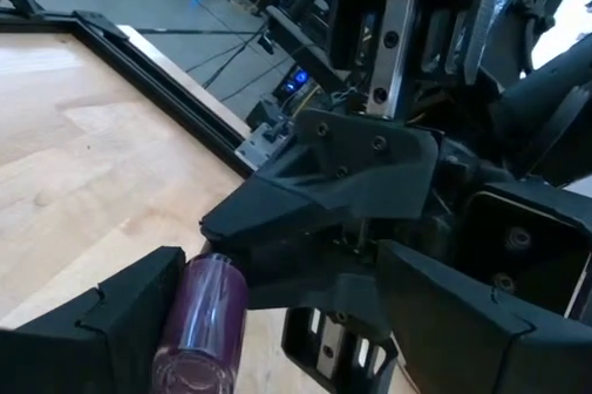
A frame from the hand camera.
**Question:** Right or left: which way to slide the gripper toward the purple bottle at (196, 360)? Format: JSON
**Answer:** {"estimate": "left"}

